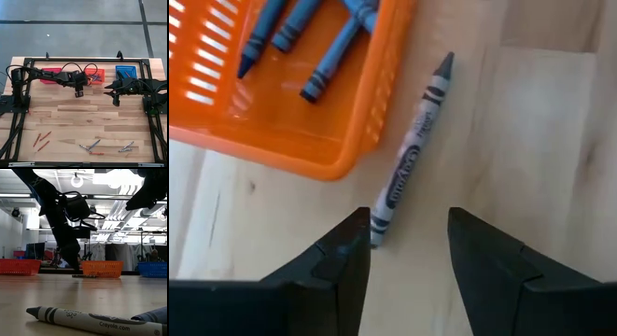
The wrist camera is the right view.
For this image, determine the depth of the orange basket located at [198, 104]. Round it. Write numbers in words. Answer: fourteen centimetres
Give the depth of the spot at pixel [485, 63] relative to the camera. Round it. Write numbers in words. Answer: thirteen centimetres
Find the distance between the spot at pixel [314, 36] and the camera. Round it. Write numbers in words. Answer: fifteen centimetres
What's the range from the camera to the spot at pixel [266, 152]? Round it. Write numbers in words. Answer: eight centimetres
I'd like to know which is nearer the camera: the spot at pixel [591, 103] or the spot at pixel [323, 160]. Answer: the spot at pixel [323, 160]
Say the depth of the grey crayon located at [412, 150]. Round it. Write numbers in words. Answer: thirteen centimetres
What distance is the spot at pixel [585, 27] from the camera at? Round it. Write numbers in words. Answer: twelve centimetres
